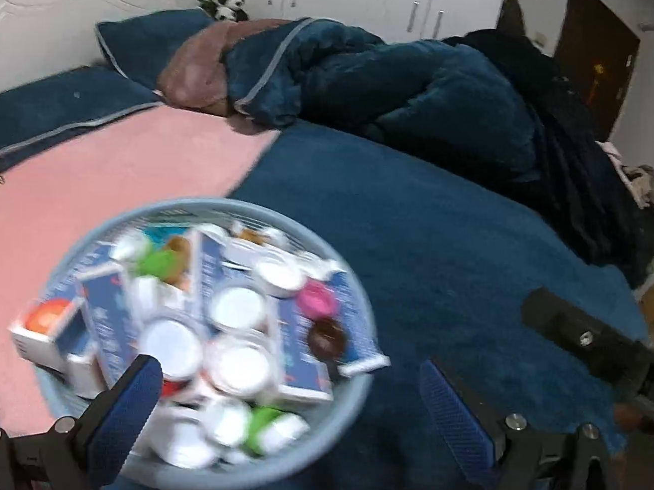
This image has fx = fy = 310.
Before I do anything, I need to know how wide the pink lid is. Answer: About 3.0cm.
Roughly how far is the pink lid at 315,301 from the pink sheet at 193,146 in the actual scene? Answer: approx 49.1cm
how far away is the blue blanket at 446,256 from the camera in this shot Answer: The depth is 42.1cm.
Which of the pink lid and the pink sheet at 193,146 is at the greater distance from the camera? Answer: the pink sheet
